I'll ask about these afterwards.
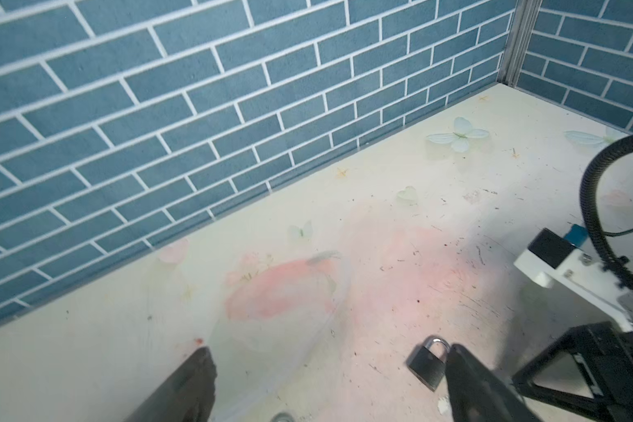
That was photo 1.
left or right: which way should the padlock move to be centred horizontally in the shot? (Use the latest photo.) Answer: left
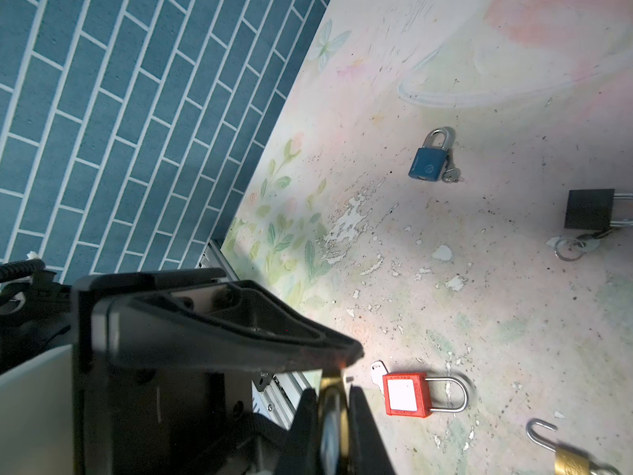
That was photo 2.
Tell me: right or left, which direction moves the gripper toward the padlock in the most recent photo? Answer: right
